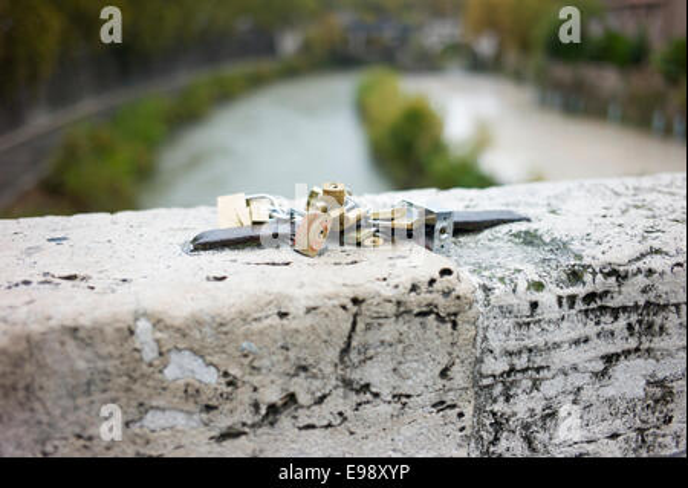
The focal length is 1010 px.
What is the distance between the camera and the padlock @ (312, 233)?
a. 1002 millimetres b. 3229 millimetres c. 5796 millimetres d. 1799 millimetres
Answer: a
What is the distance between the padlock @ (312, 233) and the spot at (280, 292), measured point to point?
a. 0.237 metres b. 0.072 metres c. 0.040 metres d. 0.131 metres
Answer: b
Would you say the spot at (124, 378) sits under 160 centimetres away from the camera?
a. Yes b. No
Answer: a
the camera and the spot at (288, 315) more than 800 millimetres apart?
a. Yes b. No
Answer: a
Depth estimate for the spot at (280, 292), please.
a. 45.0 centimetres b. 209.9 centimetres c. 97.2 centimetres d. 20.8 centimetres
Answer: c
